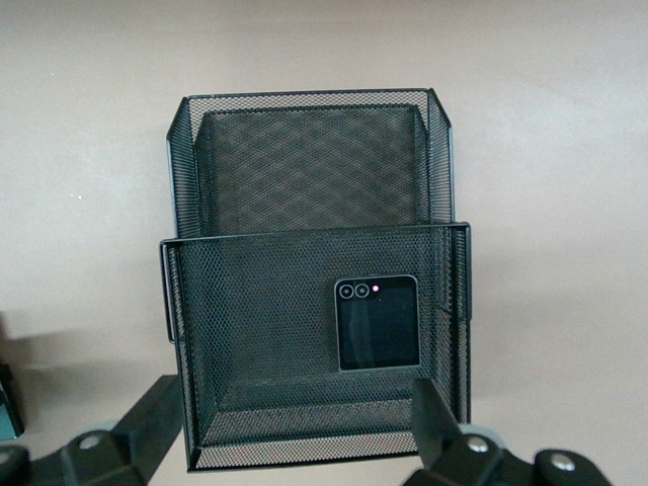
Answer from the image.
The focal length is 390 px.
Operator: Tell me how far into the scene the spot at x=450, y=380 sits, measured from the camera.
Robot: 36.9 cm
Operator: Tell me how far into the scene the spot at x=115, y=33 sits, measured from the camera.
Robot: 43.5 cm
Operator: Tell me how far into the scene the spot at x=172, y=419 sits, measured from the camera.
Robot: 14.2 cm
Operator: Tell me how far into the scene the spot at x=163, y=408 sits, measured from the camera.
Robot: 13.3 cm
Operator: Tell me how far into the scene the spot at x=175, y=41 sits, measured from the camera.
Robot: 43.9 cm
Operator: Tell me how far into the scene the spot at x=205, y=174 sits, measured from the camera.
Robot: 43.2 cm
